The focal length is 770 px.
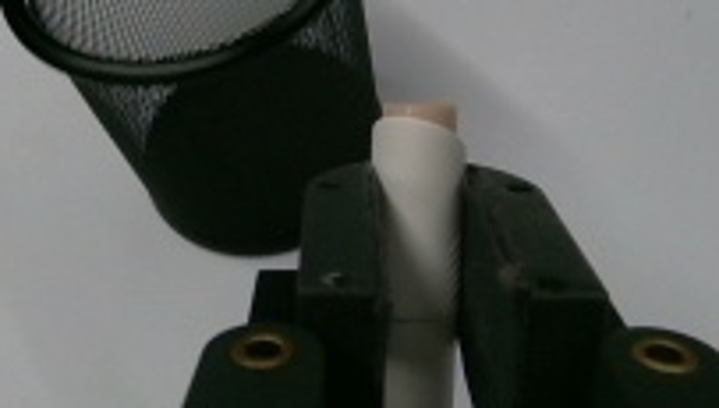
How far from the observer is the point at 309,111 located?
0.191 m

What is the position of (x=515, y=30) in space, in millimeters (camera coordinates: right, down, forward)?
(56, -63, 276)

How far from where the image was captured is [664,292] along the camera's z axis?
0.227 m

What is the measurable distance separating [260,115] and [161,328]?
0.089 metres

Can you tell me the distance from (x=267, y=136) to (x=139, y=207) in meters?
0.085

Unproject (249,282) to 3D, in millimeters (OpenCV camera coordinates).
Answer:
(-34, 24, 241)

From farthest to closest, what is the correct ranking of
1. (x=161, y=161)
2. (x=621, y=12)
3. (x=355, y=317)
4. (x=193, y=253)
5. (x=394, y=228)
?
(x=621, y=12) → (x=193, y=253) → (x=161, y=161) → (x=394, y=228) → (x=355, y=317)

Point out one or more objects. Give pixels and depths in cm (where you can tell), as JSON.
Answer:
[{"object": "black wire-mesh pen cup", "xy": [193, 12]}, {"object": "slim white marker pen", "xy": [416, 278], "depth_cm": 9.6}]

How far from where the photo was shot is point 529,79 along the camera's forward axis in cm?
26.6

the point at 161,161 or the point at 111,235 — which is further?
the point at 111,235

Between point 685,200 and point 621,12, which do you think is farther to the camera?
point 621,12

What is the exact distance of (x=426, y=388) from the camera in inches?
3.77

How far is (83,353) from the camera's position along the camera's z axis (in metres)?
0.236

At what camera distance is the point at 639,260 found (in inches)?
9.16

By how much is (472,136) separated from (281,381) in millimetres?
201

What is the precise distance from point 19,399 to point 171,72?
0.425 feet

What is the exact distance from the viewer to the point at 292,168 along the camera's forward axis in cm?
20.9

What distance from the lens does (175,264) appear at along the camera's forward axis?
24.6cm
